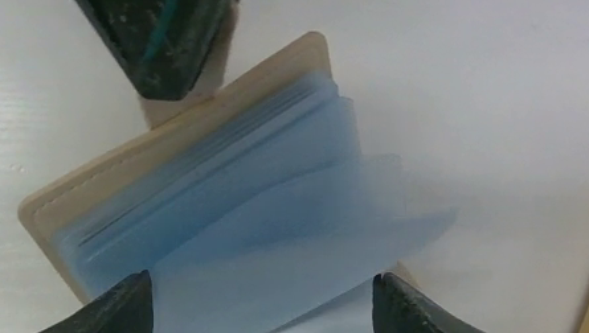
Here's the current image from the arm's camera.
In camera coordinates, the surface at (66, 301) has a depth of 18.4 cm.
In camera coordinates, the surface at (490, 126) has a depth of 25.4 cm.
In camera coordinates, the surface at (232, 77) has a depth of 21.8 cm.
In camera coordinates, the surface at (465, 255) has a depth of 23.8 cm.
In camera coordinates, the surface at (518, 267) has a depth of 24.6 cm.
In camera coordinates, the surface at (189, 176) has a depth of 15.6 cm.
